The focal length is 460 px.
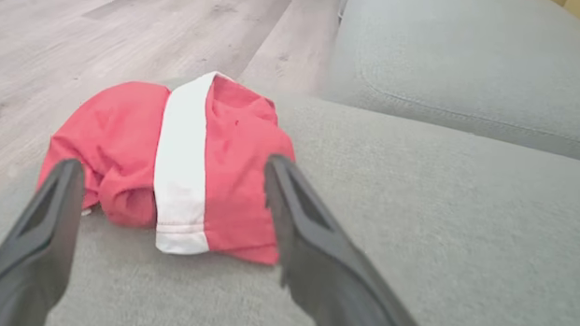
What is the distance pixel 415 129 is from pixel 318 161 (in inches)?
5.70

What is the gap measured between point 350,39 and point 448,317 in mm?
738

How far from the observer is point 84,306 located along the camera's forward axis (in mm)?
236

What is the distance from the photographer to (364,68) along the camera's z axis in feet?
2.448

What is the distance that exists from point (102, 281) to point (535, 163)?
0.406 meters

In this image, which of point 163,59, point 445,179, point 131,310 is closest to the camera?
point 131,310

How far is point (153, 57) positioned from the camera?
4.802 ft

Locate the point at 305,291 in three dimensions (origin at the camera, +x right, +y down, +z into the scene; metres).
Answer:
(0.002, 0.023, 0.086)

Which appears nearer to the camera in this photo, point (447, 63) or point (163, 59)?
point (447, 63)

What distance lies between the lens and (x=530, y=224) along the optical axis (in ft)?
1.252

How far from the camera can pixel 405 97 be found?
68.4 cm

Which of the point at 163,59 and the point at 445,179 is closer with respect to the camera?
the point at 445,179

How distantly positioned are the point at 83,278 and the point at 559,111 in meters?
0.661

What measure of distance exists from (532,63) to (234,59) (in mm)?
987

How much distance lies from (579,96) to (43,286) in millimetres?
800

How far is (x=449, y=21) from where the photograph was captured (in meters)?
0.949

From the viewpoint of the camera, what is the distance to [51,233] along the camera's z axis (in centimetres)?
7.5

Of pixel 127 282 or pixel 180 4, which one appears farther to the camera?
pixel 180 4

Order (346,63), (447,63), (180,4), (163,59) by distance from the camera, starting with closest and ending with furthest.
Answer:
(447,63), (346,63), (163,59), (180,4)

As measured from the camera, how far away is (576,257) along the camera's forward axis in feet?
1.177

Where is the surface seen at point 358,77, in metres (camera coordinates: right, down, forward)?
(0.101, -0.132, 0.739)

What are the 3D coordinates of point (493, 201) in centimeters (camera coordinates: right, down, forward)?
(15.1, 2.8, 39.8)

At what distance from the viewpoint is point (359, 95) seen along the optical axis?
27.83 inches
